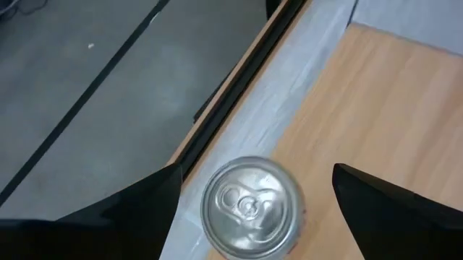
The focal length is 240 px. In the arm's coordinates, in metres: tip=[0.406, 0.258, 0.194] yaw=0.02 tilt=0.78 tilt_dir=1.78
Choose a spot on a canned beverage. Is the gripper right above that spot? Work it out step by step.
Canned beverage: at (251, 201)
Spot straight below the gripper: (259, 182)
Gap right in the picture ≈ -0.005 m
Gap up in the picture ≈ -0.010 m
Picture right, in the arm's axes = (cos(yaw), sin(yaw)) = (cos(0.02), sin(0.02)) = (1.000, 0.020)
Picture up, in the arm's axes = (-sin(yaw), cos(yaw)) = (-0.020, 1.000)
Move = gap right × picture right + gap up × picture up = -0.005 × (1.000, 0.020) + (-0.010) × (-0.020, 1.000) = (-0.005, -0.010) m
New position = tip + move = (0.406, 0.258) + (-0.005, -0.010) = (0.401, 0.248) m
Length of the move = √((-0.005)² + (-0.010)²) = 0.011 m
Lined up (within 0.02 m)? 0.011 < 0.02, so yes
